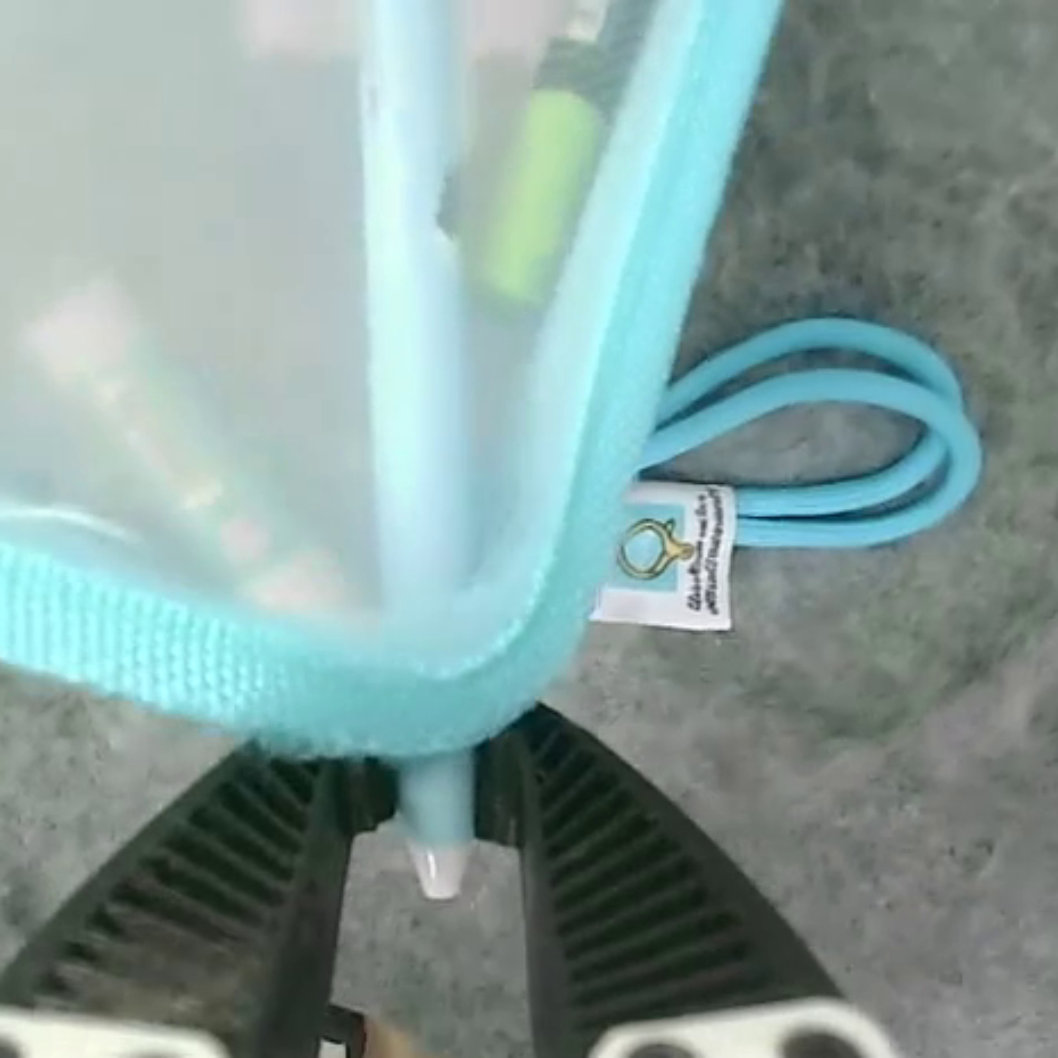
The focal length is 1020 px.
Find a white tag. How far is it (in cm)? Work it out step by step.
Pixel: (674, 551)
Endpoints: (661, 625), (669, 482)
Size in the image = √((669 - 661)² + (625 - 482)²) = 143 px
Physical size ≈ 3.1 cm
Depth = focal length · physical size / size in the image = 1020 · 3.1 / 143 = 22.1 cm
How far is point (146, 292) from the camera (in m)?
0.151
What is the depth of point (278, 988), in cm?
8.3
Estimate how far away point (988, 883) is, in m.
0.242
